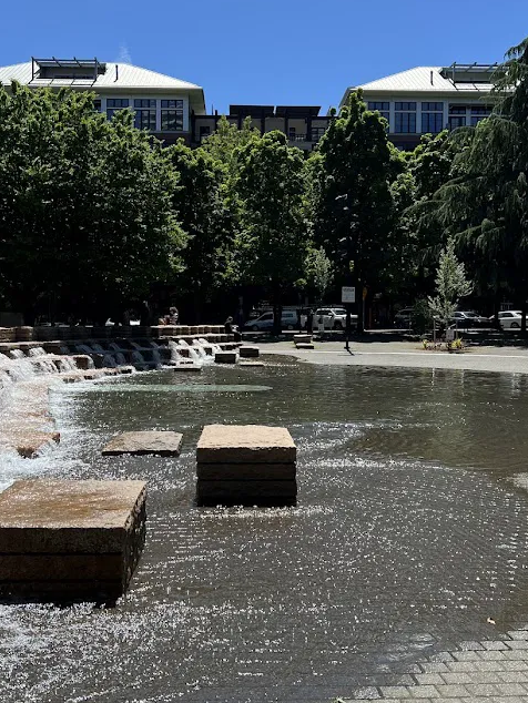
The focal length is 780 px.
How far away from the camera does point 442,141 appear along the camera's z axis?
5540cm

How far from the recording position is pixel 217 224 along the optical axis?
45631 mm

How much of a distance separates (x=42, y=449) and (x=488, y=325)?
5512cm

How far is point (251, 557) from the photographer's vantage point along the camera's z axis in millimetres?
5263

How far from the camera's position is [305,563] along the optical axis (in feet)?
16.8

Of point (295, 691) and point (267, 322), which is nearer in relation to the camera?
point (295, 691)

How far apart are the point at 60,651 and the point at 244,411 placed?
8936 mm

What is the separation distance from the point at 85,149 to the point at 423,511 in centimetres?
2459

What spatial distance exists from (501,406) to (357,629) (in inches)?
427

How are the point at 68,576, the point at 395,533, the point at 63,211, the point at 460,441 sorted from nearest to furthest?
the point at 68,576 < the point at 395,533 < the point at 460,441 < the point at 63,211

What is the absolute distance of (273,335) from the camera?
49.0 metres

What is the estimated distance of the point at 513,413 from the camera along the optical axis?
1330cm

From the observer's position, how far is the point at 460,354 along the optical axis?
31.6 metres

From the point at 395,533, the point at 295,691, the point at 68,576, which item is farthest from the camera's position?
the point at 395,533

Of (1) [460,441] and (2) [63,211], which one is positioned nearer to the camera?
(1) [460,441]

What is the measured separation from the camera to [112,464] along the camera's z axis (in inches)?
321

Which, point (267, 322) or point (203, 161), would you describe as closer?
point (203, 161)

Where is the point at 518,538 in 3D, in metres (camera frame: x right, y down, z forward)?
(1.90, 1.39, 5.87)

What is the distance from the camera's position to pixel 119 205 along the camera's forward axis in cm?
2798

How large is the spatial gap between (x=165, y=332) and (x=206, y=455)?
23.7m

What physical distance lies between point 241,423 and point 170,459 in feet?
8.95

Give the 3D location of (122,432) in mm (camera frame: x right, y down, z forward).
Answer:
(-1832, 1054, 10100)

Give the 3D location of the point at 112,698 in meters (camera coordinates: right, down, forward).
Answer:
(-0.64, 1.46, 3.31)
